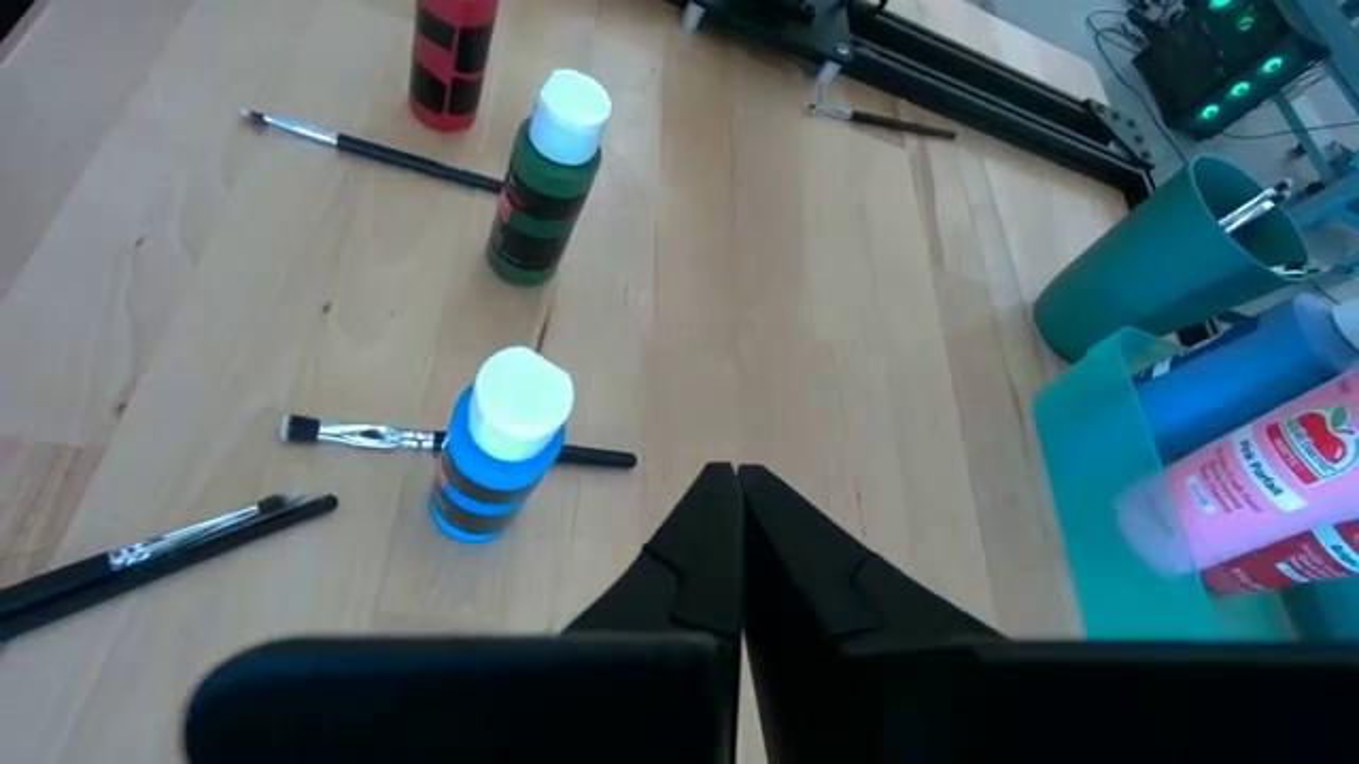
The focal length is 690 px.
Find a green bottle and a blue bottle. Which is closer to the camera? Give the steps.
Green bottle: at (548, 179), depth ≈ 26.1 cm
Blue bottle: at (506, 444), depth ≈ 18.6 cm
Depths: 18.6 < 26.1
Closer: blue bottle
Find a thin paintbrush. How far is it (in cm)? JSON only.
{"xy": [364, 438], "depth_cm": 26.0}
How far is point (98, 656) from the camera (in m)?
0.203
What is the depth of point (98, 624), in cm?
20.6
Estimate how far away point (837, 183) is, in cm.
44.9
